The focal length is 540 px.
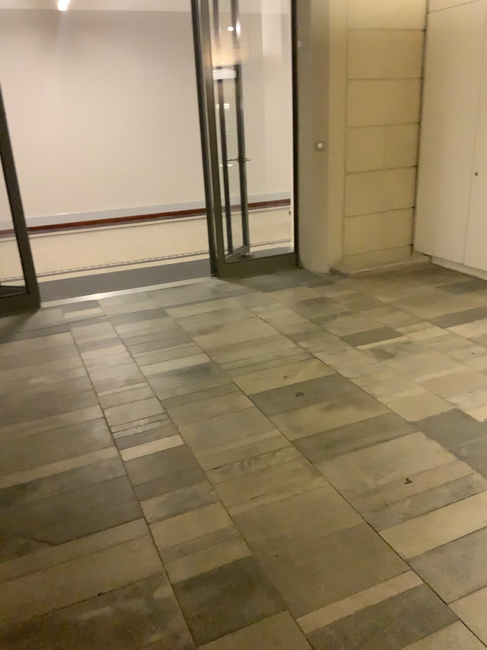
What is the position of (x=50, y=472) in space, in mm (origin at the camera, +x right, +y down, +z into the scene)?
(-857, 689, 2410)

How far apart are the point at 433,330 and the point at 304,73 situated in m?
2.75

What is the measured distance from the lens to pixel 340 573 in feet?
5.93

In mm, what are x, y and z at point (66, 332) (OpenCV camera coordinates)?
(-1320, 110, 4035)

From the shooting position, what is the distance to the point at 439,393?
2.91 meters

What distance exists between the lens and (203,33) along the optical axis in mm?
4578

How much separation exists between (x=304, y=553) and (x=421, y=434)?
959mm

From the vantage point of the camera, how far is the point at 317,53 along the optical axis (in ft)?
15.5

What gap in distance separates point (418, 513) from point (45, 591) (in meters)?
1.37

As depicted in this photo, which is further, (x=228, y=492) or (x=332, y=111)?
(x=332, y=111)

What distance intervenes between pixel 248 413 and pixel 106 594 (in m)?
1.22

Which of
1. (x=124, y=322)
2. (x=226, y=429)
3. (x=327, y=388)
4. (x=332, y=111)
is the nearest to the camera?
(x=226, y=429)

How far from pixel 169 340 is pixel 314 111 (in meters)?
2.60

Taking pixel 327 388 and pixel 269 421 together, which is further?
pixel 327 388

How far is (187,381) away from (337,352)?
0.99 m

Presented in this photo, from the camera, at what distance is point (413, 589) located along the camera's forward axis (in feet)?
5.71

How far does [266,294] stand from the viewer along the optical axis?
15.4 feet

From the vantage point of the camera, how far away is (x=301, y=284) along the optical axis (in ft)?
16.2

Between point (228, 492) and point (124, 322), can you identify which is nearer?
point (228, 492)

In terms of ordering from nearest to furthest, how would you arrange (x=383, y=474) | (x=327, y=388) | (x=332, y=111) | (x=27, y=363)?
(x=383, y=474), (x=327, y=388), (x=27, y=363), (x=332, y=111)

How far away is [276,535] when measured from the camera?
1.99 meters

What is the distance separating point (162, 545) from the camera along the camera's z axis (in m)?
1.96

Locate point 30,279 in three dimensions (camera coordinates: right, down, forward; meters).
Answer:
(-1.79, -0.33, 4.57)
